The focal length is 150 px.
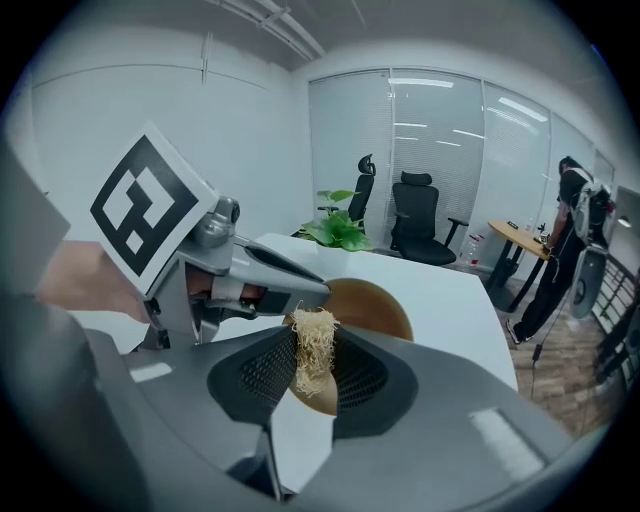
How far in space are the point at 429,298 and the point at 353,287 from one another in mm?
313

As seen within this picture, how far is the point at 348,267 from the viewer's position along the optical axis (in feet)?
1.505

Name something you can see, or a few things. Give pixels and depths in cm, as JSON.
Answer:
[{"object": "scrubber", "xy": [312, 365], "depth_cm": 8.5}]

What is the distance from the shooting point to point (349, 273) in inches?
17.02

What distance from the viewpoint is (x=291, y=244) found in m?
0.612

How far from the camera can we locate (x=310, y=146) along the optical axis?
190.4 centimetres

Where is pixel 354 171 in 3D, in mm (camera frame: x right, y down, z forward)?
(454, -1015, 1786)

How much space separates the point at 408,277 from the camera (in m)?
0.400

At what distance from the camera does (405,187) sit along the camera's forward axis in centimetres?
135.9

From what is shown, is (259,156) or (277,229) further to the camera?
(277,229)

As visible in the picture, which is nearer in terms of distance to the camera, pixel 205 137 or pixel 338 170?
pixel 205 137

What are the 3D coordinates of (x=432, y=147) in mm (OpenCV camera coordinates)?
(1236, -1125, 1226)

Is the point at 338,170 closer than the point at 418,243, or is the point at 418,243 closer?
the point at 418,243

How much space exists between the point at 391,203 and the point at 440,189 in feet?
1.987

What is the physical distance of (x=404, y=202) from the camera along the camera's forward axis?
1.372 metres

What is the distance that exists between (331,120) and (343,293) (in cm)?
224.6

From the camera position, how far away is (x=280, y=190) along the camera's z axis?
5.729 ft

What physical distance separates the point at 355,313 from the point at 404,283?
30.6cm
